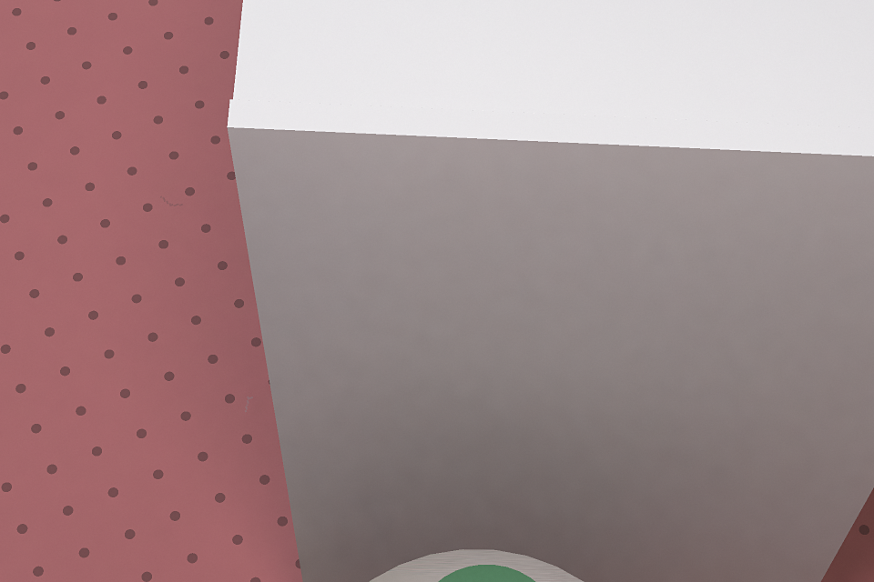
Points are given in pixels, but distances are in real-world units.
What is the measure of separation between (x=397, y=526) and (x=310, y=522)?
25mm

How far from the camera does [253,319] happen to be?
790mm

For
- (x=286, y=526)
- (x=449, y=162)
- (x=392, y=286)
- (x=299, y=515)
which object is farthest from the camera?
(x=286, y=526)

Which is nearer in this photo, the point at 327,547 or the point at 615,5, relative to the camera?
the point at 615,5

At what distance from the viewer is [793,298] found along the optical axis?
465 mm

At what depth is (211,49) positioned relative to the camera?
0.839 metres

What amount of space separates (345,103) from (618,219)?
0.063 metres

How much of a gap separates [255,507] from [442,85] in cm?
37.1

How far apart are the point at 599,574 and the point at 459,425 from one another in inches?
4.93

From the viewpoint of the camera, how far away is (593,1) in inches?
16.58

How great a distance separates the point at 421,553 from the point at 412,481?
0.203 feet

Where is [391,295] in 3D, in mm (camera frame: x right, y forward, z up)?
(-10, 473, -1)

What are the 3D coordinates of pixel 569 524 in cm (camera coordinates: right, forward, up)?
(3.7, 60.7, -6.6)

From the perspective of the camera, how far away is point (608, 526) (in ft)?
1.991

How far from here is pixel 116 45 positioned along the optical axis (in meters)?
0.840

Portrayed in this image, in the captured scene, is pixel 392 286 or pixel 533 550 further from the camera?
pixel 533 550

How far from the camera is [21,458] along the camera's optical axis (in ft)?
2.515

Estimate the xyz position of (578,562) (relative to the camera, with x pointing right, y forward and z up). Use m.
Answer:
(0.042, 0.638, -0.081)

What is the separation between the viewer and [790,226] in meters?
0.434

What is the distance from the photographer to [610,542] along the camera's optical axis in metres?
0.620

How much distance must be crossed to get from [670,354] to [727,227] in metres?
0.066

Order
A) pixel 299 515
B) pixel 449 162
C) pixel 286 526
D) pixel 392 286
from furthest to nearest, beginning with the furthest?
1. pixel 286 526
2. pixel 299 515
3. pixel 392 286
4. pixel 449 162
